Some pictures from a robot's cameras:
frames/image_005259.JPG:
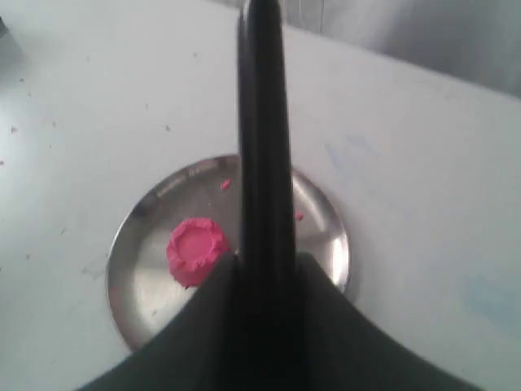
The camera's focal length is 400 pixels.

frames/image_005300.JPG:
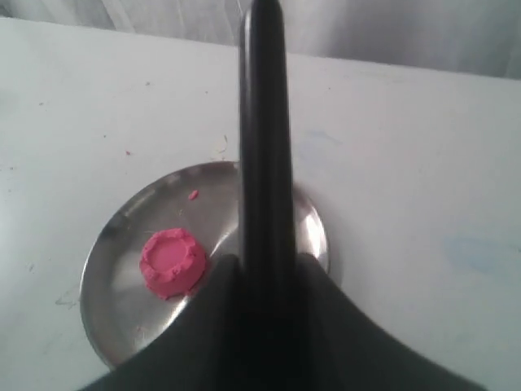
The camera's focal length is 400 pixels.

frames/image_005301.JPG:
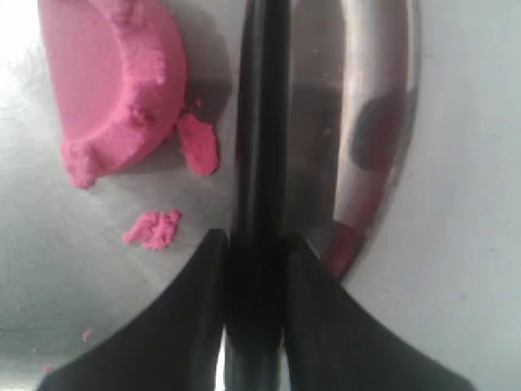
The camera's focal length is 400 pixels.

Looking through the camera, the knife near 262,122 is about 10.9 centimeters away.
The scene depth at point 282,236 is 10.9 centimeters.
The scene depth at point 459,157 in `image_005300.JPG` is 47.2 centimeters.
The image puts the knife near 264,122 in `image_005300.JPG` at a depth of 10.9 centimeters.
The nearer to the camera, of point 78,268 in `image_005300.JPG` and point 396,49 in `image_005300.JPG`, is point 78,268 in `image_005300.JPG`.
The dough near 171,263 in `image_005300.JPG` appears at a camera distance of 40.7 centimeters.
